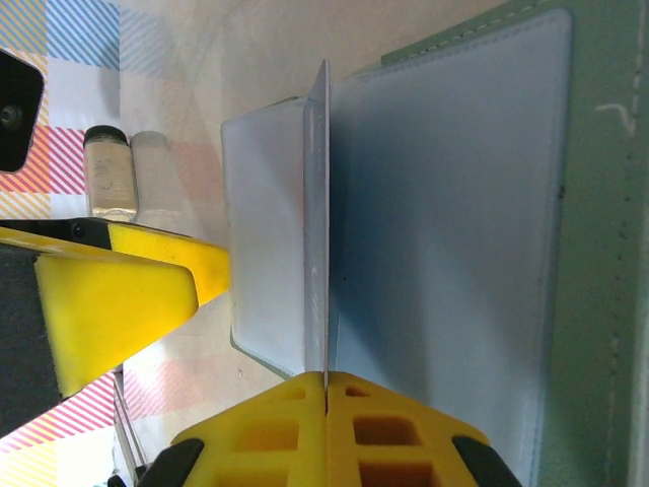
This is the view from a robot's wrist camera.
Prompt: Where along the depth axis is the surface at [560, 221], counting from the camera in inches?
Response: 3 inches.

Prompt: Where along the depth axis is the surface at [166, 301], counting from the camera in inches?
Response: 4 inches.

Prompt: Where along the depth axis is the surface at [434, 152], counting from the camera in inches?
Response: 3 inches.

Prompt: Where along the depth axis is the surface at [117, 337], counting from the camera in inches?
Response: 4 inches.

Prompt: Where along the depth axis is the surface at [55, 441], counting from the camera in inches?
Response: 22 inches.

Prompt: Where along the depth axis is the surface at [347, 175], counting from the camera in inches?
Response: 4 inches.

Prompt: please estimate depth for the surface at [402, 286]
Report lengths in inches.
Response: 4 inches.

